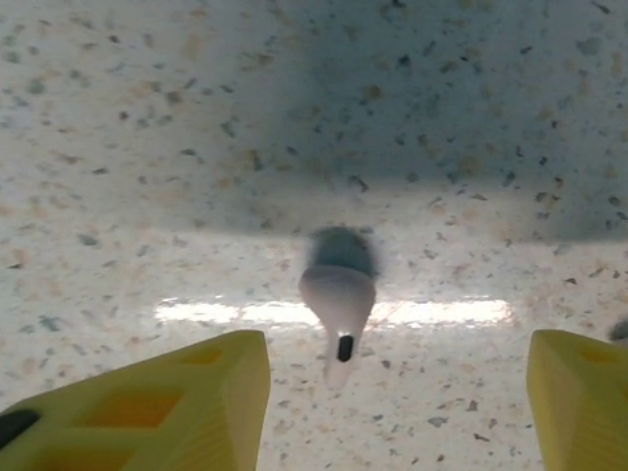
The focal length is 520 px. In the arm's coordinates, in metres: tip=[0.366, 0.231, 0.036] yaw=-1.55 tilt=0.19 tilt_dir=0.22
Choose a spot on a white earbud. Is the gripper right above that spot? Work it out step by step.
White earbud: at (337, 297)
Spot straight below the gripper: (400, 287)
Offset right in the image: about -0.012 m
Offset up in the image: about 0.004 m
Image right, in the arm's axes = (cos(yaw), sin(yaw)) = (cos(-1.55), sin(-1.55)) = (0.021, -1.000)
Image up, in the arm's axes = (-sin(yaw), cos(yaw)) = (1.000, 0.021)
Move = offset right * image right + offset up * image up = -0.012 * (0.021, -1.000) + 0.004 * (1.000, 0.021) = (0.004, 0.012) m
New position = tip + move = (0.366, 0.231) + (0.004, 0.012) = (0.370, 0.243) m
Distance to move = sqrt(0.004^2 + 0.012^2) = 0.013 m
Lined up (within 0.02 m)? 0.013 < 0.02, so yes
